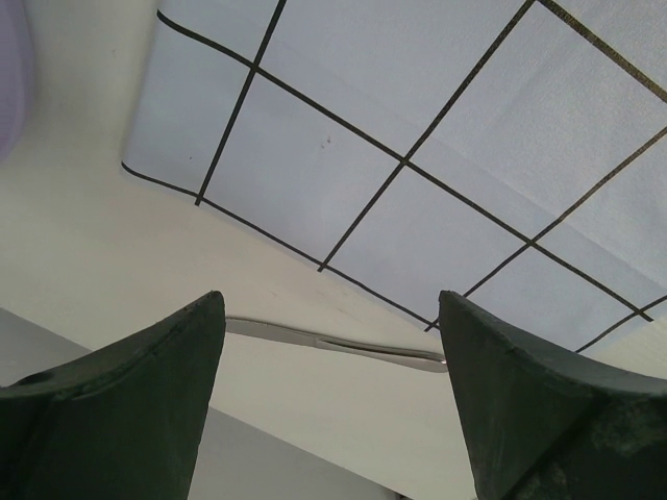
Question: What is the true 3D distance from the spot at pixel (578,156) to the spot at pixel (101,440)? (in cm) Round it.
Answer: Around 21 cm, point to point.

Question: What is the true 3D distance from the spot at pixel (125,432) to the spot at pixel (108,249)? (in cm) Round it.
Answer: Around 23 cm, point to point.

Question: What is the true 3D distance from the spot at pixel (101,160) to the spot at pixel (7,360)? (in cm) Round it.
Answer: Around 27 cm, point to point.

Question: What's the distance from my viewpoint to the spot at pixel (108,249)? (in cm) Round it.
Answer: I'd estimate 28 cm.

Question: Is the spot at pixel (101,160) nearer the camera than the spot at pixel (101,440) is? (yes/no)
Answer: No.

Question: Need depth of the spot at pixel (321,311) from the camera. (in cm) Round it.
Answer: 28 cm from the camera.

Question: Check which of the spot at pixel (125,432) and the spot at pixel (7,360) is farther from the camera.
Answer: The spot at pixel (7,360) is the more distant one.

